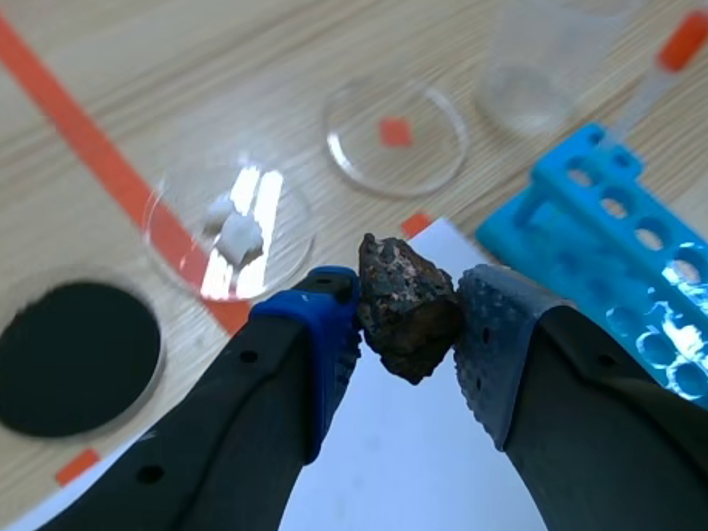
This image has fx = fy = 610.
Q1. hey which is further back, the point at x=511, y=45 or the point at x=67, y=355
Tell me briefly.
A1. That would be the point at x=511, y=45.

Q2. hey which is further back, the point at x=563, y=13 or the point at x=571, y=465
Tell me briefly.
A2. That would be the point at x=563, y=13.

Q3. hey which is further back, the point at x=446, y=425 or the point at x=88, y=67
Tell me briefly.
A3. That would be the point at x=88, y=67.

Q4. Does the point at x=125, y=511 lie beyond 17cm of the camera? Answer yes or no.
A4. no

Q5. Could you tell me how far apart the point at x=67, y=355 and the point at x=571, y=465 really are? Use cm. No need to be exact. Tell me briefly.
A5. 26cm or so.

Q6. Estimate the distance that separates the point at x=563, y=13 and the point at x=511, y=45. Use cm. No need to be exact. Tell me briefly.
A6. Close to 4cm.

